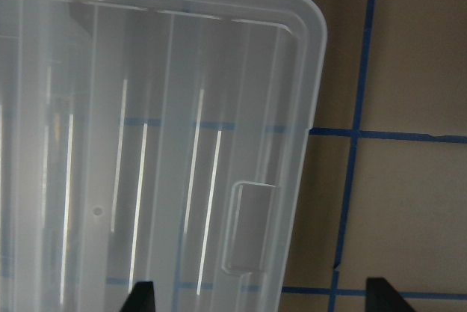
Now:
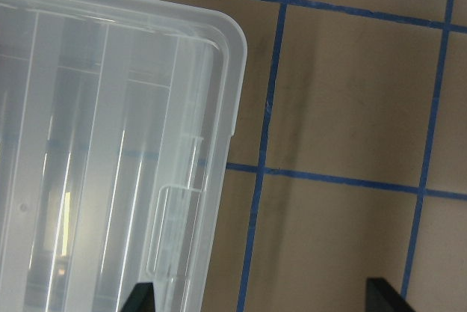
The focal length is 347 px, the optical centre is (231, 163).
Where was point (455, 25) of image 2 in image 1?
out of view
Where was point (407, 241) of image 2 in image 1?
[342, 186]
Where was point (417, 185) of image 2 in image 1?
[349, 128]
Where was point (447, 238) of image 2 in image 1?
[384, 180]
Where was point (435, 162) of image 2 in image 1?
[368, 101]
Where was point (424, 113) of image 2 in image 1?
[354, 48]
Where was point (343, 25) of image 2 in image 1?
out of view
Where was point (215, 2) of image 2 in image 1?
out of view
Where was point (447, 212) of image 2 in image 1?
[383, 154]
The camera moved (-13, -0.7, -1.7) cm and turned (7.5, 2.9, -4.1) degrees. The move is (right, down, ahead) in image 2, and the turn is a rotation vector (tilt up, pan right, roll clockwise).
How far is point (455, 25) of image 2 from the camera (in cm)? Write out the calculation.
Same point in image 1: out of view, so can't triangulate
Depth ≈ 48.9 cm
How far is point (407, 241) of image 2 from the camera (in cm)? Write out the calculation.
Same point in image 1: (342, 186)
Lens distortion: small
Without the rotation = (342, 186) rotated by (-7.5, -2.9, 4.1) degrees = (321, 239)
Shift in x = 321 - 407 = -86 px
Pixels from centre = 321 - 231 = 90 px
Depth = (focal length * move right - pixels from centre * move ahead) / shift = (347 * (-13) - 90 * (-1.7)) / (-86) = (-4511 - (-153)) / (-86) = -4358 / (-86) = 50.7 cm
